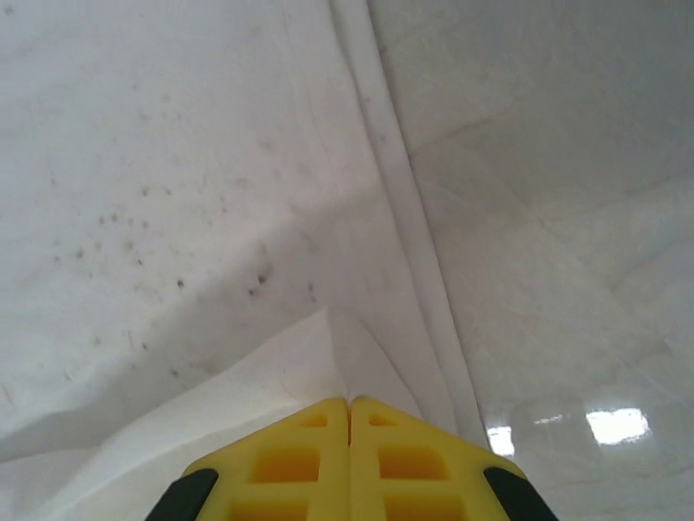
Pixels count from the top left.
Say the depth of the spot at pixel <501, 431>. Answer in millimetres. 140 mm
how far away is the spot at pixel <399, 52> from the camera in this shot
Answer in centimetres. 12.3 cm
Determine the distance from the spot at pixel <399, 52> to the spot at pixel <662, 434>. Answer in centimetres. 13.7 cm
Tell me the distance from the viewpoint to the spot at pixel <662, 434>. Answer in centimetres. 12.6 cm
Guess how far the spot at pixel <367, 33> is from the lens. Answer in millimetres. 125 mm
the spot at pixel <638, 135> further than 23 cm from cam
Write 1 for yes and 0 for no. 0
